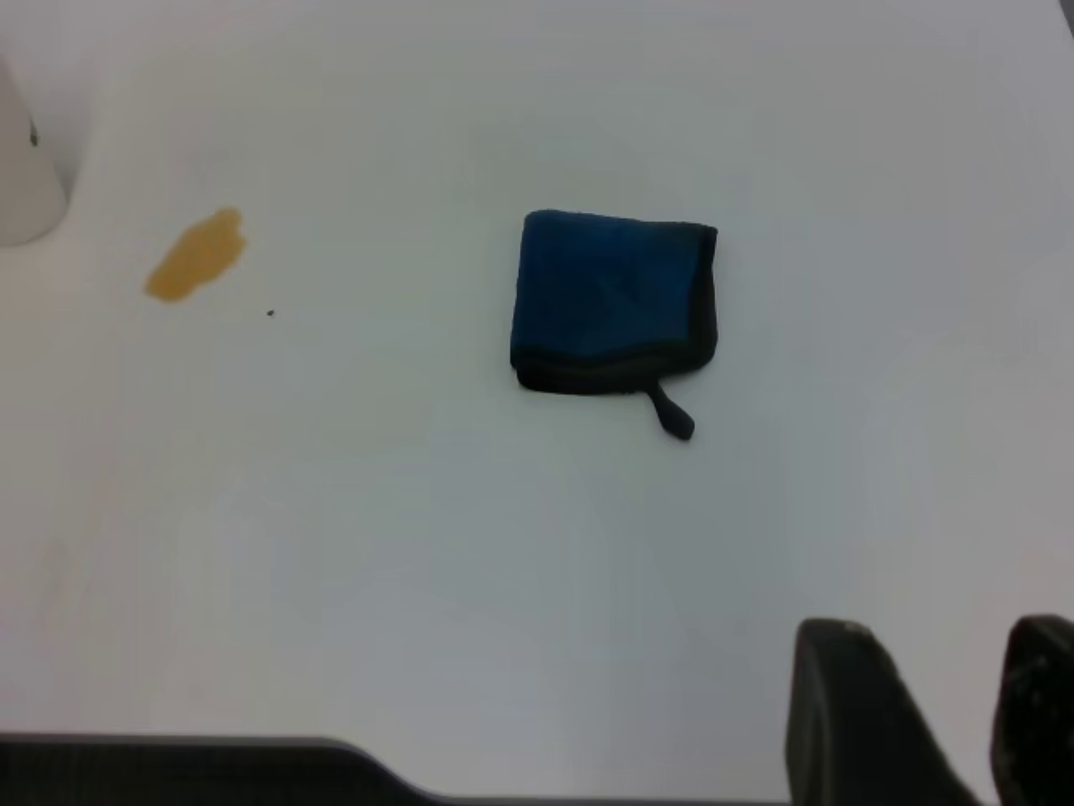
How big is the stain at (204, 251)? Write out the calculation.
Physical size ≈ 7.3 cm
Edge pixels: (147, 294), (243, 223)
Size in pixels = √((243 - 147)² + (294 - 223)²) = 119 px
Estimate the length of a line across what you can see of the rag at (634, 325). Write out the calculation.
Physical size ≈ 11.6 cm
Edge pixels: (514, 313), (718, 335)
Size in pixels = √((718 - 514)² + (335 - 313)²) = 205 px
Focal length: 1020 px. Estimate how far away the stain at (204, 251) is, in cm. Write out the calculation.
Distance = focal length × physical size / size in pixels = 1020 × 7.3 / 119 = 62.6 cm
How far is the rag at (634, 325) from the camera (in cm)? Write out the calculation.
Distance = focal length × physical size / size in pixels = 1020 × 11.6 / 205 = 57.7 cm
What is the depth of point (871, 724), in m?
0.096
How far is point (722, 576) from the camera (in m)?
0.509
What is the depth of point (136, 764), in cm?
46.7
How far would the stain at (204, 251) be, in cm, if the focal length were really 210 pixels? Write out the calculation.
Distance = focal length × physical size / size in pixels = 210 × 7.3 / 119 = 12.9 cm
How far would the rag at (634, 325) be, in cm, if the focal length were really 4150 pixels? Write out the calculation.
Distance = focal length × physical size / size in pixels = 4150 × 11.6 / 205 = 234.8 cm
